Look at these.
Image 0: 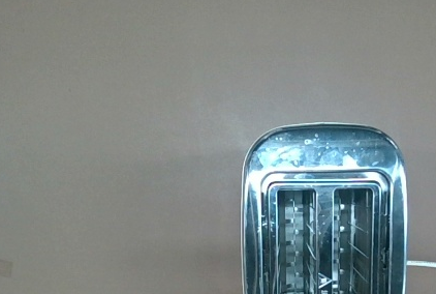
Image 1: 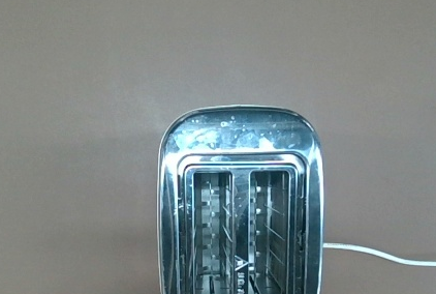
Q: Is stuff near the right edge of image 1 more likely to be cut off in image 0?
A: yes
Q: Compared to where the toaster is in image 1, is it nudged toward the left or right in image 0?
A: right
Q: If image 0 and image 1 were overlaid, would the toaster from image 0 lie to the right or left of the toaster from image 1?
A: right
